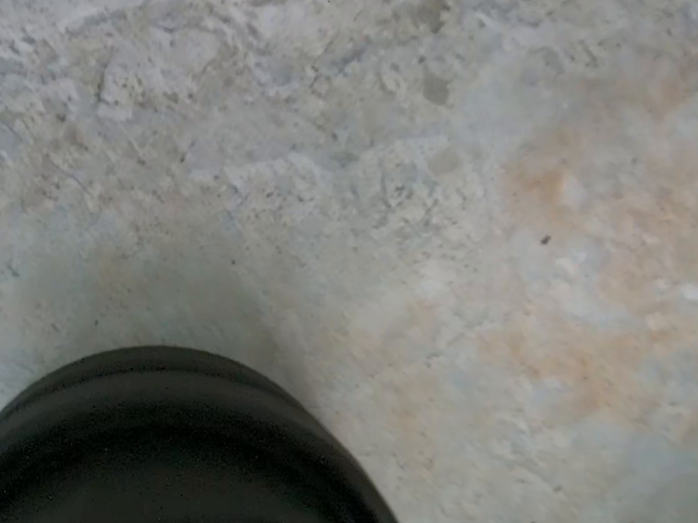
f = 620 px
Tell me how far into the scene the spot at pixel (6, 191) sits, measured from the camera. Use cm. It's roughly 10.9 cm from the lens.
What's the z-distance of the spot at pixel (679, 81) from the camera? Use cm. 15.3 cm or so.
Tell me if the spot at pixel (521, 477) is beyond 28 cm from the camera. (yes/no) no
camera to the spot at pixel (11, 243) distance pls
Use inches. The camera is 4.3 in from the spot at pixel (11, 243).
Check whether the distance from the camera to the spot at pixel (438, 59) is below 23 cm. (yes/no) yes
